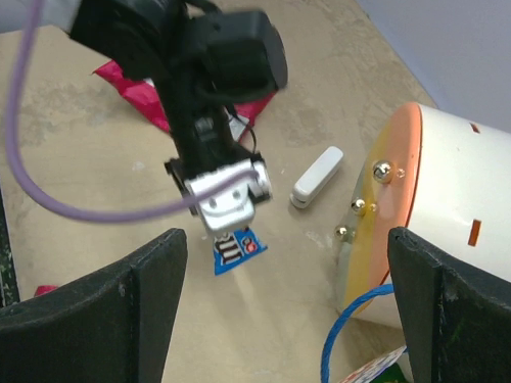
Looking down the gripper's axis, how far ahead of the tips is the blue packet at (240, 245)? 15.2 centimeters
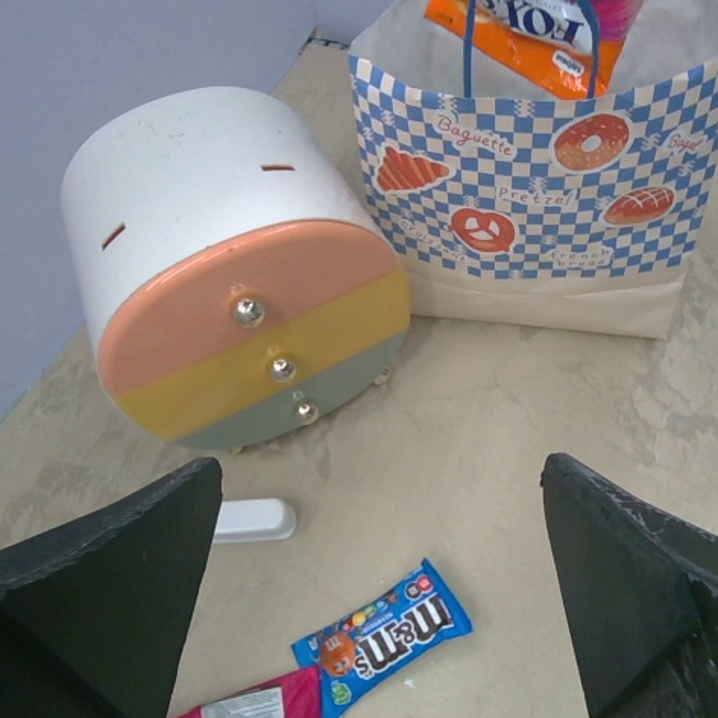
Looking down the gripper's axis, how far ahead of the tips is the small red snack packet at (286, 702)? 3.2 centimeters
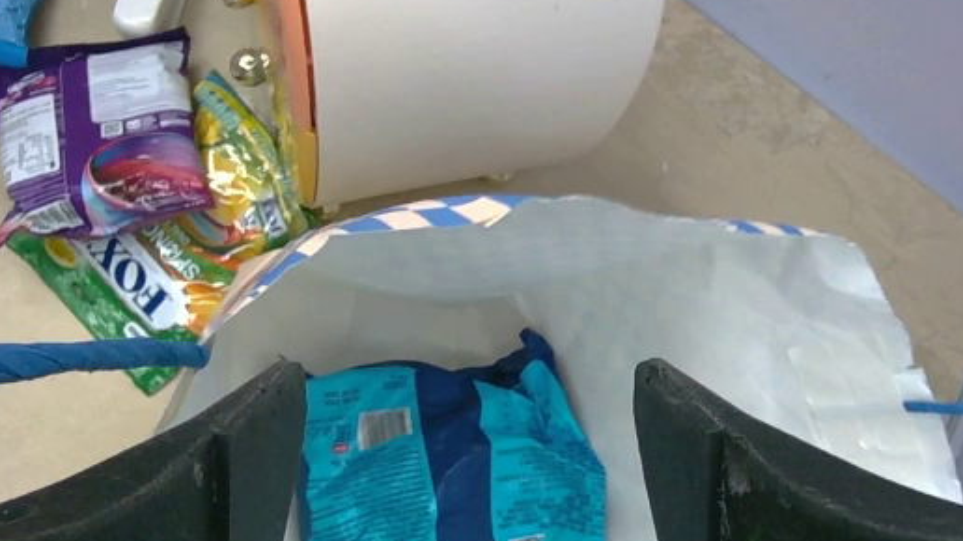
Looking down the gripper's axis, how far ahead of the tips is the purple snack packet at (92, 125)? 26.9 centimeters
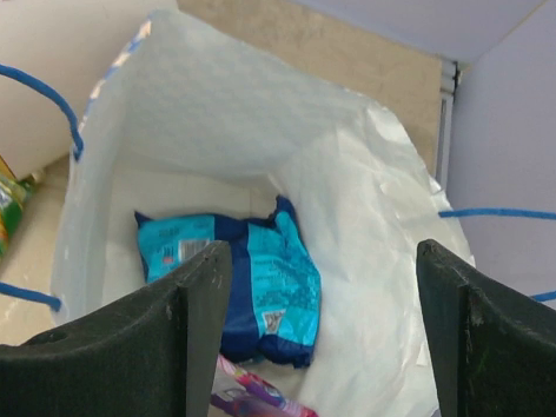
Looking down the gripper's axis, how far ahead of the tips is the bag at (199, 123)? 20.8 centimeters
